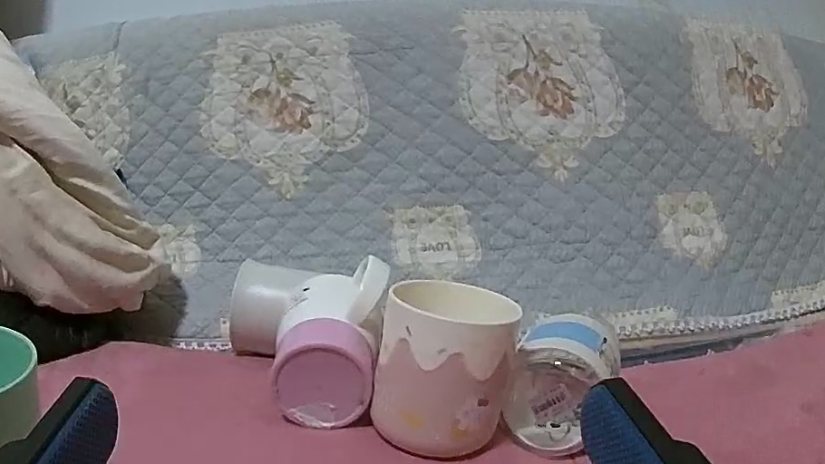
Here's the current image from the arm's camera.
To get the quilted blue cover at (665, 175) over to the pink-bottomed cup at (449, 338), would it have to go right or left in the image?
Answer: left
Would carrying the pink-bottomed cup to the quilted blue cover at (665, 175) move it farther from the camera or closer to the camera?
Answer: farther
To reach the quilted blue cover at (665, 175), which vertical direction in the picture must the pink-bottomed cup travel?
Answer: up
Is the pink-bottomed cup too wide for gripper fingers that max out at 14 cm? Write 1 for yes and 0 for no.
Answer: 0
